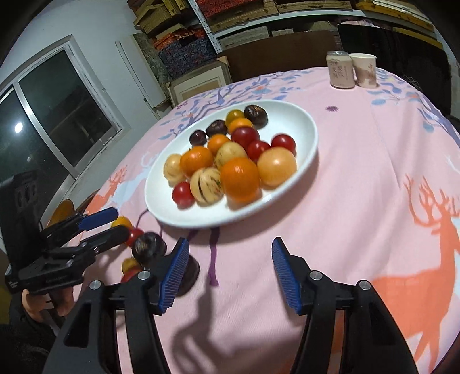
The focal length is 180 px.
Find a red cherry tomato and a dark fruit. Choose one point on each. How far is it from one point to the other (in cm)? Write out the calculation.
Red cherry tomato: pixel (283, 140), depth ≈ 18.8 cm
Dark fruit: pixel (254, 113), depth ≈ 25.4 cm
Offset across the image ≈ 7.0 cm
Depth offset = 25.4 − 18.8 = 6.6 cm
Distance = √(offset across the image² + depth offset²) = √(7.0² + 6.6²) = 9.6 cm
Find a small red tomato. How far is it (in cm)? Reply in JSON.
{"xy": [182, 196], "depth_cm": 20.6}
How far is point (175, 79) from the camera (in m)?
1.327
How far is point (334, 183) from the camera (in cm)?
16.4
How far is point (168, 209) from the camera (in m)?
0.221
